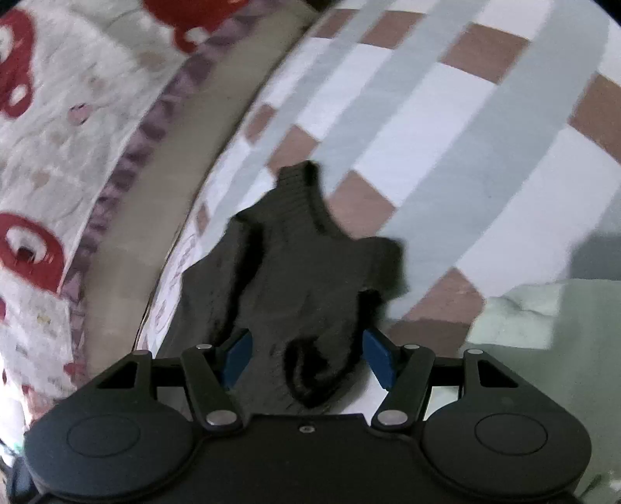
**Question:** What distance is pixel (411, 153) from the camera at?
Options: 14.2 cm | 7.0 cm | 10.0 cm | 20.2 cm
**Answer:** 20.2 cm

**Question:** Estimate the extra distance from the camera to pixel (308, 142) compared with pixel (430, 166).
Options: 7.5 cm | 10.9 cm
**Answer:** 10.9 cm

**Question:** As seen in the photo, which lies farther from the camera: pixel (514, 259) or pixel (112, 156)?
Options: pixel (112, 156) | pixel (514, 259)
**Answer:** pixel (112, 156)

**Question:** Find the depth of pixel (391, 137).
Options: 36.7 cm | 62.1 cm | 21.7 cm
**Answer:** 21.7 cm

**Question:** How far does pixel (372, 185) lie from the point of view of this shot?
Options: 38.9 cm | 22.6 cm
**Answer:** 22.6 cm

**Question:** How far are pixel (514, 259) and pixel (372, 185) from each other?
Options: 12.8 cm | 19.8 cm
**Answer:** 12.8 cm

